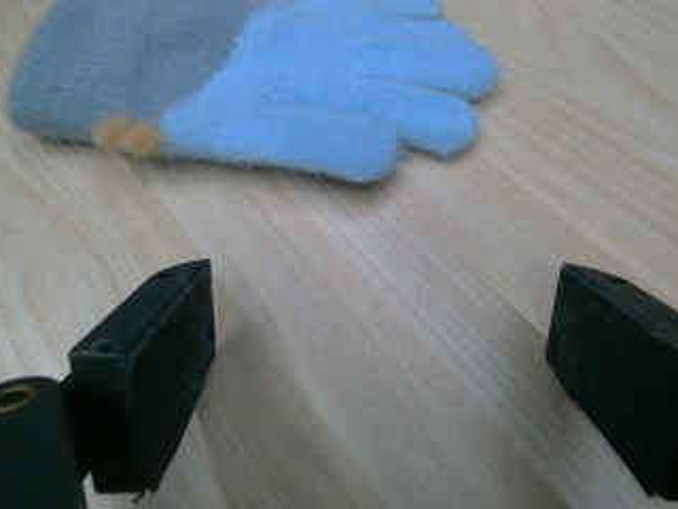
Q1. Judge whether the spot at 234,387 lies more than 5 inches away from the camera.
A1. No.

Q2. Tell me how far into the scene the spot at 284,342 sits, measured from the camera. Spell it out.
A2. Four inches.

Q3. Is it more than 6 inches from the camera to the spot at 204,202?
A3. No.

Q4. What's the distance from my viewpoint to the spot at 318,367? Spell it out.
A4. Four inches.

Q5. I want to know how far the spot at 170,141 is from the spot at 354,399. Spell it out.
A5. Three inches.

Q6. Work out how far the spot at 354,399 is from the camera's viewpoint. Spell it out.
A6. Four inches.

